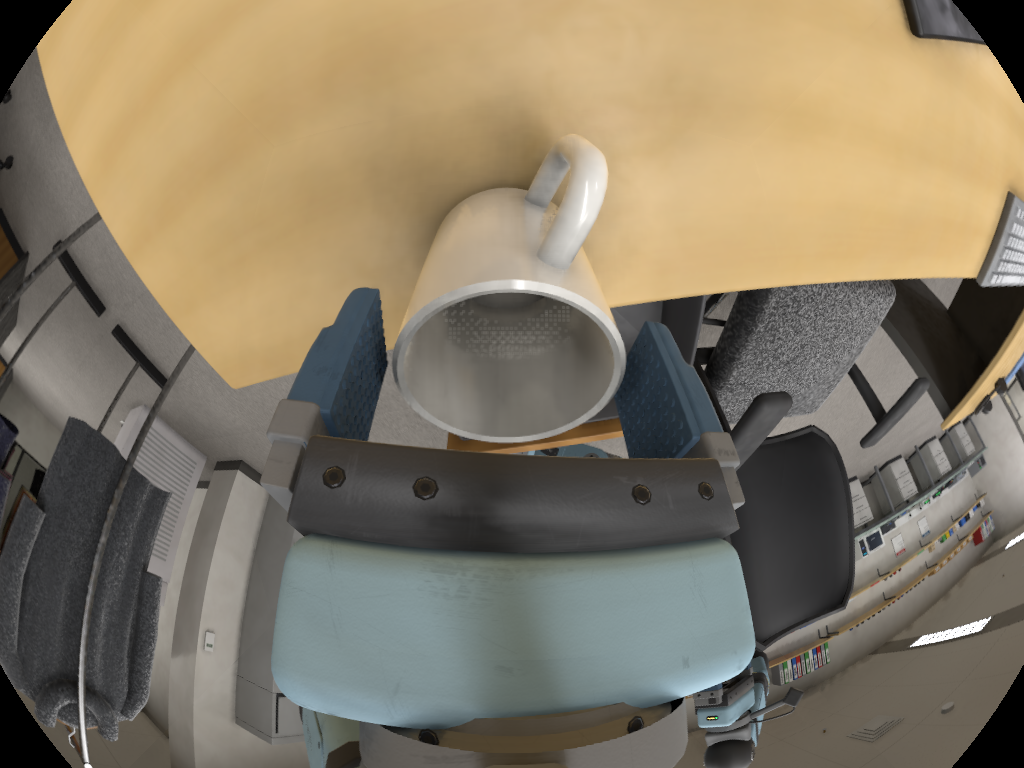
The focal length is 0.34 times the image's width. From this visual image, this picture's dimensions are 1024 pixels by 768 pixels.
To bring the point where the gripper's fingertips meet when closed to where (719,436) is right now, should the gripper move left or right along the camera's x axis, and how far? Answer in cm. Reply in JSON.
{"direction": "right", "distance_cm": 6.0}

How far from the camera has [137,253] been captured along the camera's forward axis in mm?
139

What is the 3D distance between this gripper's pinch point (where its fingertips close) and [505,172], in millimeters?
85

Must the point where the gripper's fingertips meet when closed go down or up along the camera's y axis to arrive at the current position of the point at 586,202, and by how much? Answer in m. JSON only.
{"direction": "up", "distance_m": 0.032}

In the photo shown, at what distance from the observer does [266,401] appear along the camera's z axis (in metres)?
1.415

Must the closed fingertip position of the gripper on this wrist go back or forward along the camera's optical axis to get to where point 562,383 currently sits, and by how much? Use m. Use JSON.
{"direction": "forward", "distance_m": 0.023}

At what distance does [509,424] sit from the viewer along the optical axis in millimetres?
151

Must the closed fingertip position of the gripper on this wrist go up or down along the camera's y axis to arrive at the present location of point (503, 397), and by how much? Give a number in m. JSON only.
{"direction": "down", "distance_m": 0.022}

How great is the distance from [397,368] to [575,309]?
9.2 centimetres

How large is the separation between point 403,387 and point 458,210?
8.4 cm

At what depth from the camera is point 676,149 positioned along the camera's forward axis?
132mm

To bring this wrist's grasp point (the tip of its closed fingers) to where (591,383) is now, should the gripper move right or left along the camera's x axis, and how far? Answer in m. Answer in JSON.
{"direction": "right", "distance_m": 0.032}

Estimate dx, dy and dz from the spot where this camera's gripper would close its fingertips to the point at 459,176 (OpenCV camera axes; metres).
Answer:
(-0.024, -0.083, 0.016)

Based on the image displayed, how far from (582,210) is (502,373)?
0.097 meters

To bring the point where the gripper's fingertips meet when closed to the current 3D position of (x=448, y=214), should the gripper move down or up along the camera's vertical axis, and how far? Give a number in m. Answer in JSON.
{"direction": "up", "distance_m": 0.066}

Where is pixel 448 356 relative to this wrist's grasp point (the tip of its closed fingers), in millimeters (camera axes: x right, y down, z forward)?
(-28, 3, 28)

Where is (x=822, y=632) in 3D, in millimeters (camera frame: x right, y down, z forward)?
(3892, 3115, 2350)

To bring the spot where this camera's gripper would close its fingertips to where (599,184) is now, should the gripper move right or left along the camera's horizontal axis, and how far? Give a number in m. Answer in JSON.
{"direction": "right", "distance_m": 0.024}

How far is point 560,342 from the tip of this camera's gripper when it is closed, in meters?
0.044

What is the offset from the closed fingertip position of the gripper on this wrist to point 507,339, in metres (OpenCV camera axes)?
(-0.002, -0.008, 0.054)
